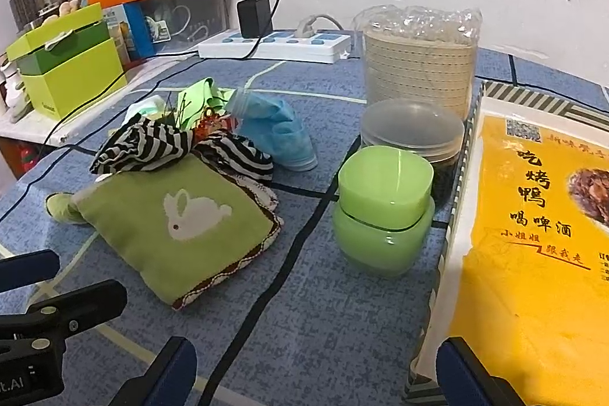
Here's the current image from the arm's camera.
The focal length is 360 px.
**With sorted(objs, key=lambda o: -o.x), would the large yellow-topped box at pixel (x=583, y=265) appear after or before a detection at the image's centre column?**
Before.

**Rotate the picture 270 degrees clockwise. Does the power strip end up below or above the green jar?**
Below.

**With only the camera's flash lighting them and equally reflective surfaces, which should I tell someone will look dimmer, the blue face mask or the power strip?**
The power strip.

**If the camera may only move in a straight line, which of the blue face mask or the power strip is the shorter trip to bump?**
The blue face mask.

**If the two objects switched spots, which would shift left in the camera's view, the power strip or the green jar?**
The green jar.

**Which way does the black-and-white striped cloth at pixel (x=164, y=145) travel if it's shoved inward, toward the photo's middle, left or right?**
Right.

